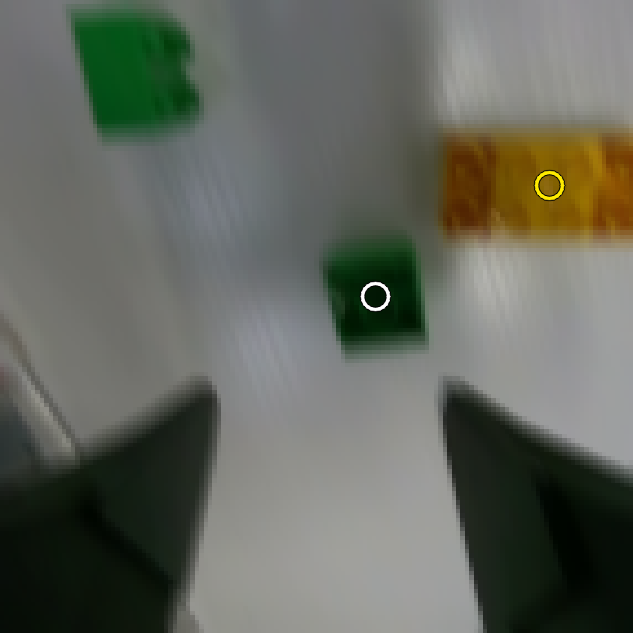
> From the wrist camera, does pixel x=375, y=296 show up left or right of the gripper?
right
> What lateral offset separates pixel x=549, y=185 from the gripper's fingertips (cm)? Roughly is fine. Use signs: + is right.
7
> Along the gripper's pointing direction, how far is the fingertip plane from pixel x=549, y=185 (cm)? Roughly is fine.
5
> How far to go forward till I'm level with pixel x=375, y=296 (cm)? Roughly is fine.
5
